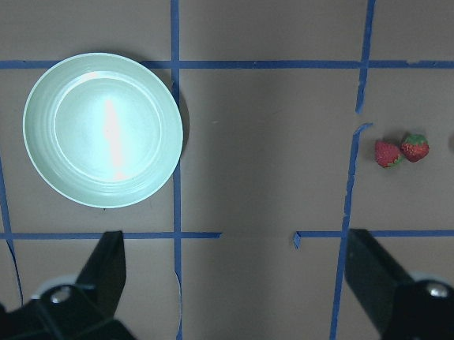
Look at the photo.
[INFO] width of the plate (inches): 7.7
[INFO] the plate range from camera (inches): 18.8
